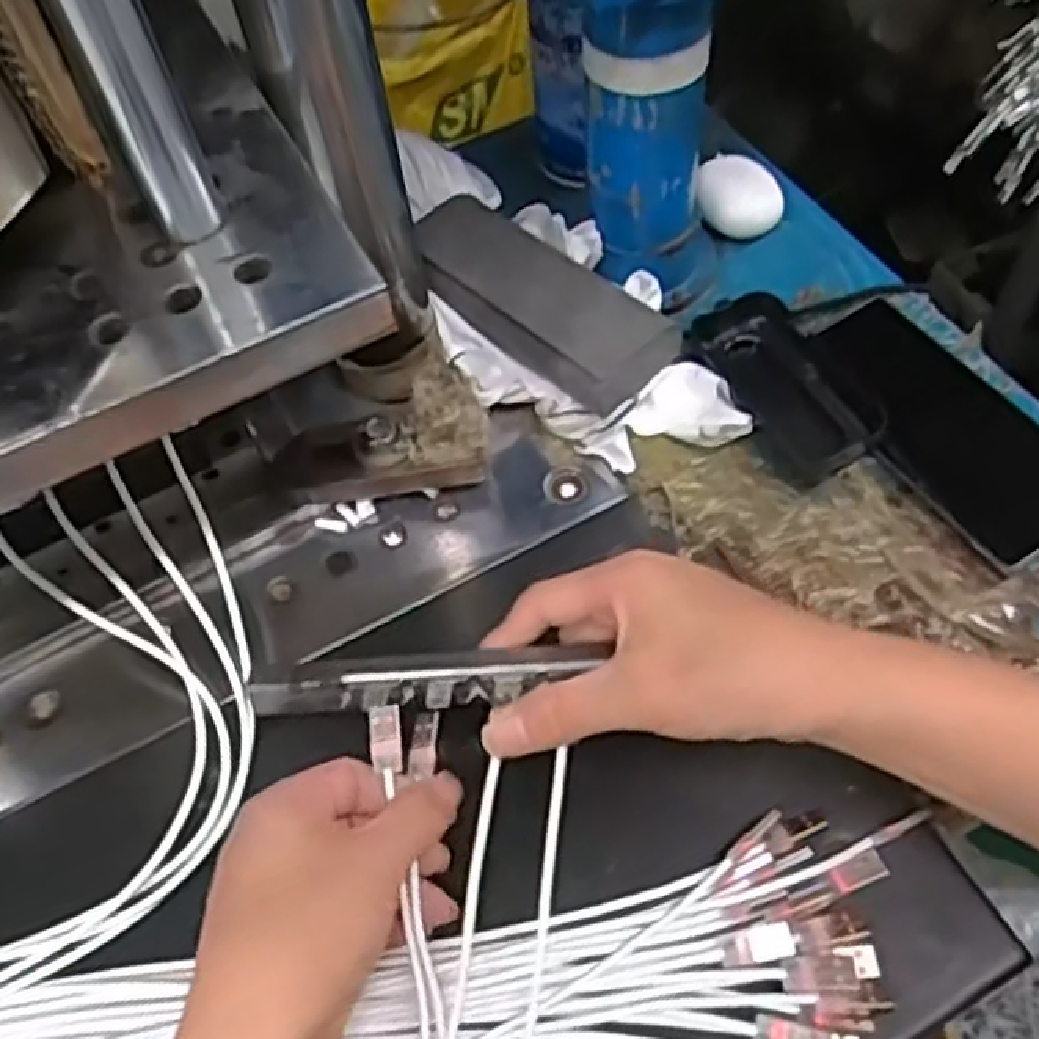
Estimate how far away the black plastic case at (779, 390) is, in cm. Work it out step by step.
Opposite edges: (718, 307), (841, 469)
True size ≈ 10.4 cm
Size in pixels = √((841 - 718)² + (469 - 307)²) = 203 px
Focal length ≈ 1000 px
Distance = focal length · true size / size in pixels = 1000 · 10.4 / 203 = 51.2 cm
